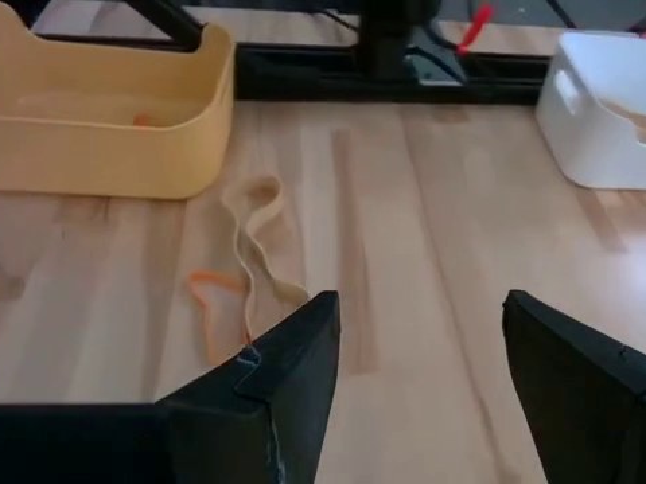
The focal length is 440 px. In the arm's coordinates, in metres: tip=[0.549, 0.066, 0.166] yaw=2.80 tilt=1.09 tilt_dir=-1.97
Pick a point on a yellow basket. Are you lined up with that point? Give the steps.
Yellow basket: at (127, 108)
Going straight down, the gripper lands at: (377, 480)
Error right in the picture ≈ -0.230 m
Error up in the picture ≈ 0.286 m
Picture right, in the arm's axes = (cos(yaw), sin(yaw)) = (cos(2.80), sin(2.80)) = (-0.942, 0.335)
Picture up, in the arm's axes = (-sin(yaw), cos(yaw)) = (-0.335, -0.942)
Move = error right × picture right + error up × picture up = -0.230 × (-0.942, 0.335) + 0.286 × (-0.335, -0.942) = (0.121, -0.346) m
New position = tip + move = (0.549, 0.066) + (0.121, -0.346) = (0.670, -0.280) m
Length of the move = √(0.121² + (-0.346)²) = 0.367 m
Lined up (within 0.02 m)? 0.367 ≥ 0.02, so no
